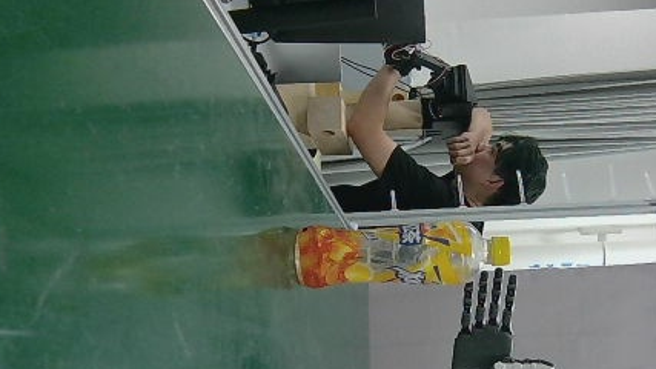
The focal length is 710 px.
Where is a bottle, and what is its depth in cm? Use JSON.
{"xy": [401, 265], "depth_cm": 79.0}
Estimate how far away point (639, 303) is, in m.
1.683
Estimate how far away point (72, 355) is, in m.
0.276
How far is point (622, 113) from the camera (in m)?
2.943
